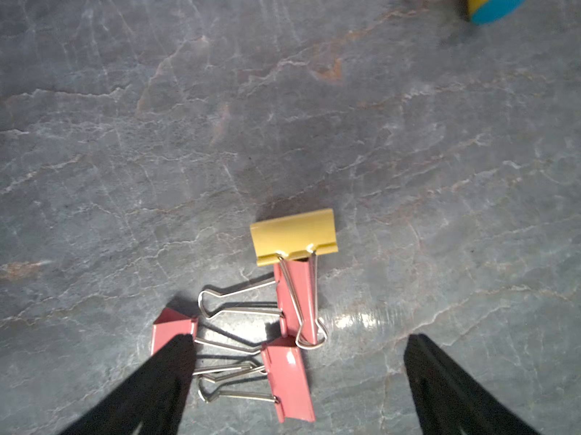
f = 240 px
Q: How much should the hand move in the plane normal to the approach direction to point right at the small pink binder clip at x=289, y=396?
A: 6 mm to the left, 84 mm down
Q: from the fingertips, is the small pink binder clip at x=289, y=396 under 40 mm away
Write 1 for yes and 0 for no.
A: 0
